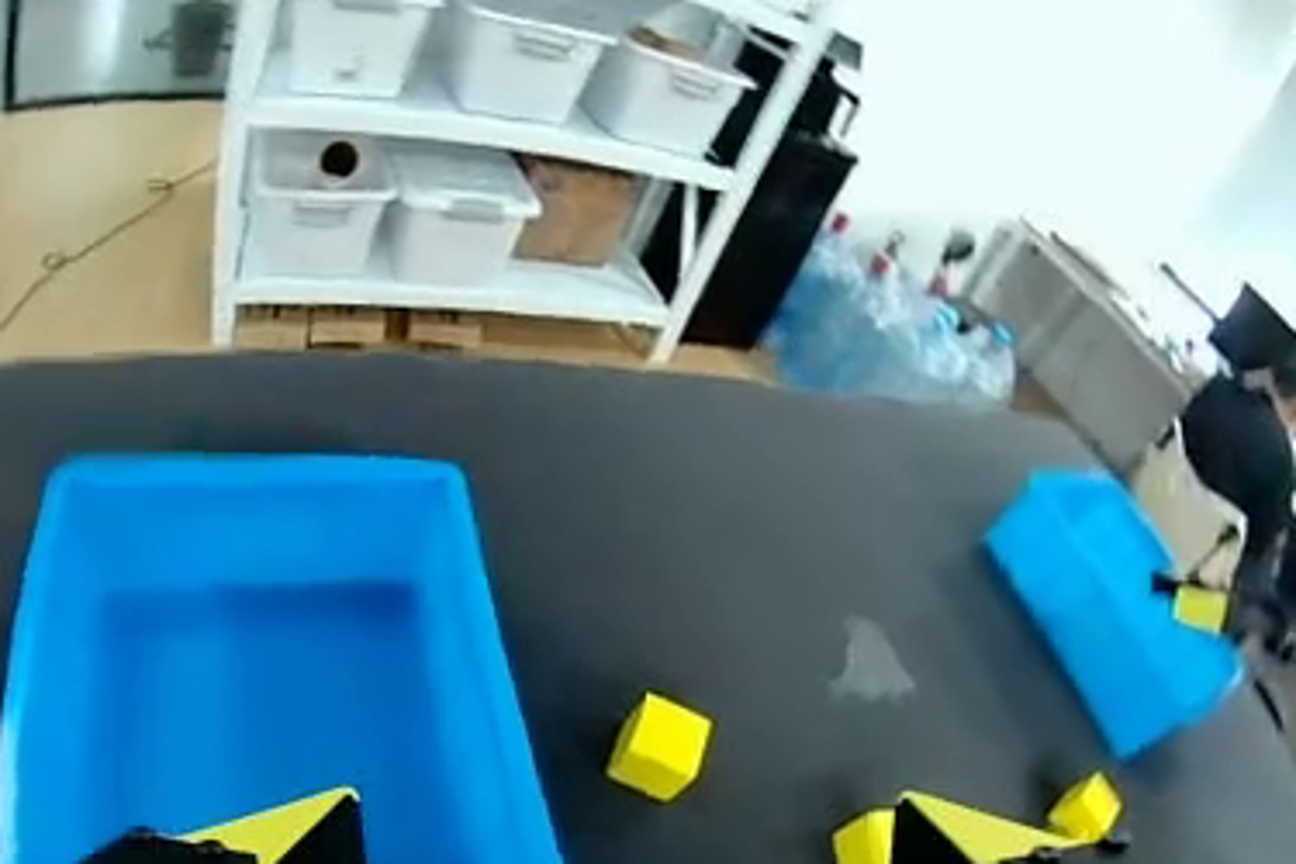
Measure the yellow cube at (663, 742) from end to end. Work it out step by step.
Actual size ≈ 4.0 cm
Opposite edges: (641, 789), (682, 705)
Size in the image = sqrt((682 - 641)^2 + (789 - 705)^2) = 93 px
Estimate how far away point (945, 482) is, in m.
0.58
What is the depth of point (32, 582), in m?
0.18
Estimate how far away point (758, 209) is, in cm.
168.8
